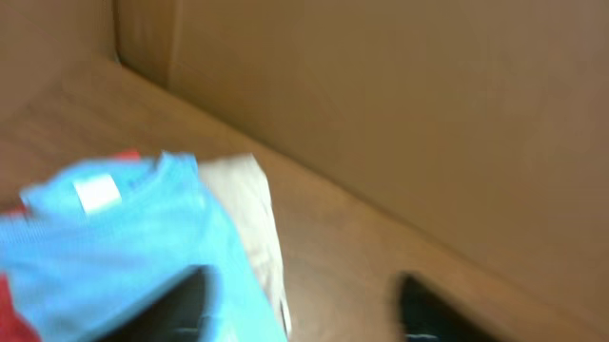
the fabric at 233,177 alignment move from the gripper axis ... Left 89 millimeters; down 103 millimeters.
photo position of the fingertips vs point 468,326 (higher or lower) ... Higher.
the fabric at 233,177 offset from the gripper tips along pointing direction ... 271 millimeters.
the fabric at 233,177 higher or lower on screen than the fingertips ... Higher.
